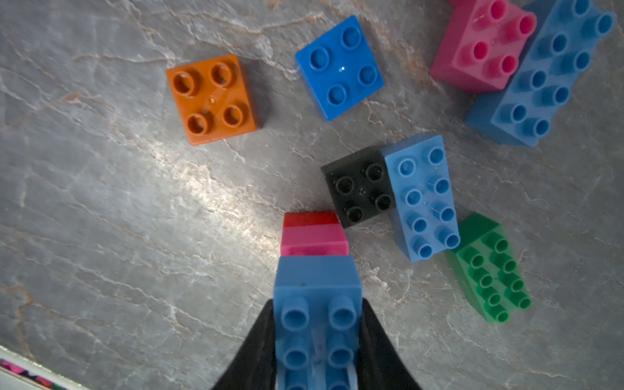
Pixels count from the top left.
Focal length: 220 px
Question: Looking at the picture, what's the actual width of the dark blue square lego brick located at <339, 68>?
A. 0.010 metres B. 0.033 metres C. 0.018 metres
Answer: B

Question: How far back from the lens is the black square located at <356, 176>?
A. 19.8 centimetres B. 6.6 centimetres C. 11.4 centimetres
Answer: C

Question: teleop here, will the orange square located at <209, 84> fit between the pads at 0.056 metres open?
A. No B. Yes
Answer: B

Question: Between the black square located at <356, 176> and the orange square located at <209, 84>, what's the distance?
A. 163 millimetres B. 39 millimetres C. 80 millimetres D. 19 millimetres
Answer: C

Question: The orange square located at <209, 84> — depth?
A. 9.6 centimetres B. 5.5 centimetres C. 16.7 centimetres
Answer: A

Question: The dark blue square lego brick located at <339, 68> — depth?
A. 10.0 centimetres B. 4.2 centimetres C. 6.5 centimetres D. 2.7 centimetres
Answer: A

